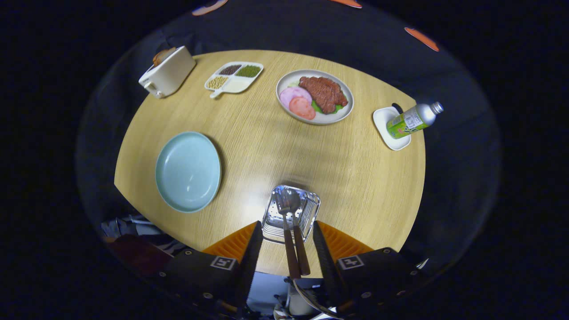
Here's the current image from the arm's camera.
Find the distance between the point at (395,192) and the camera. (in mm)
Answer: Maybe 306 millimetres.
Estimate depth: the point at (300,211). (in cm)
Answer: It's about 28.3 centimetres away.
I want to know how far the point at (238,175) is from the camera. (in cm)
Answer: It's about 30.1 centimetres away.
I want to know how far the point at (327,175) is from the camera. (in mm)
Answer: Its depth is about 306 millimetres.
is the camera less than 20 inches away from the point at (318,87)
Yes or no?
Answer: Yes
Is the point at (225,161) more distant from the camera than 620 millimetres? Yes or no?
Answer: No
